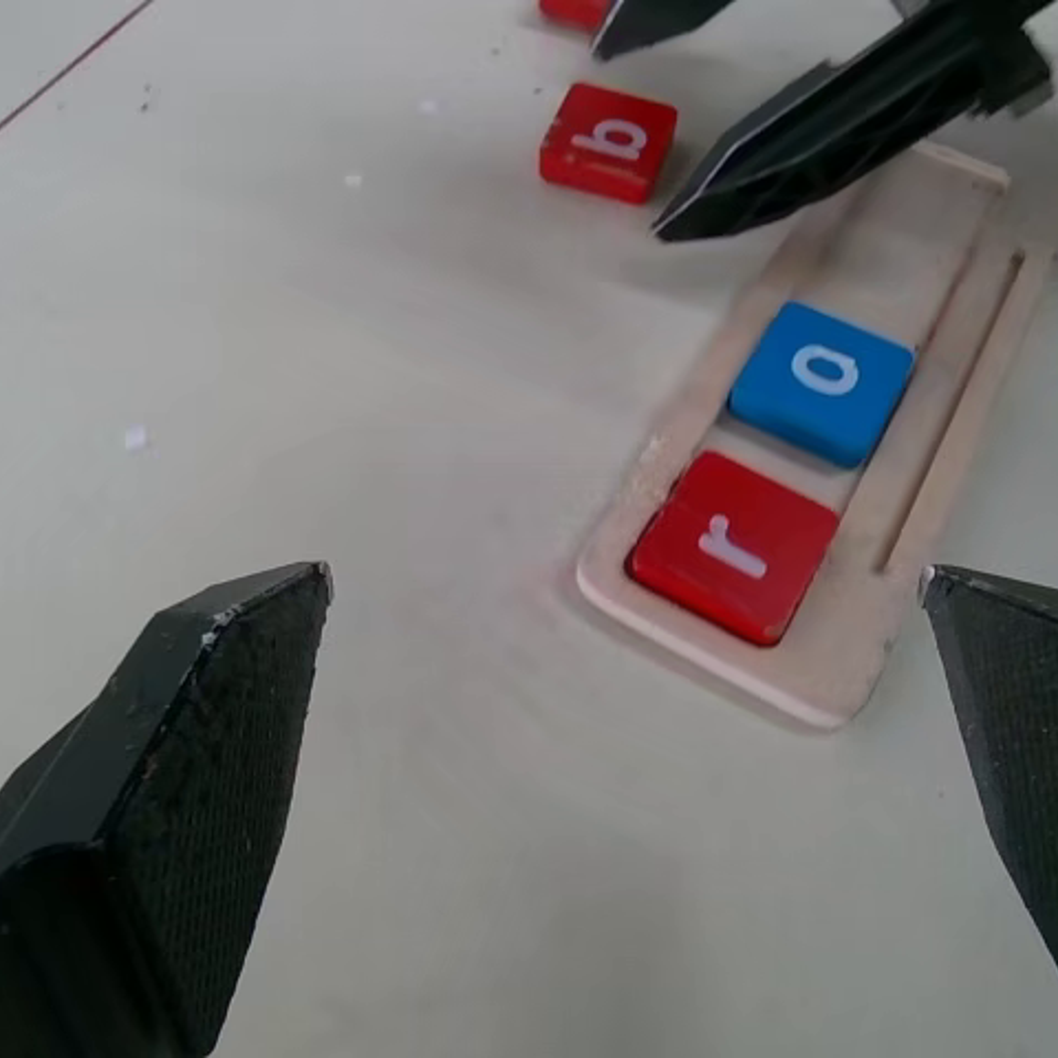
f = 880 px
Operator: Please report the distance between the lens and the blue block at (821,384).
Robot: About 18.7 cm
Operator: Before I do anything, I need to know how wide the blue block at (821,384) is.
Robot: About 3.1 cm
